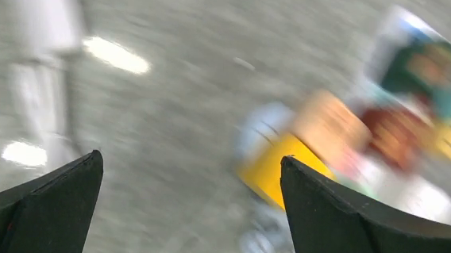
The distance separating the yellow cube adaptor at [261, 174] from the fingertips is 0.151 m.
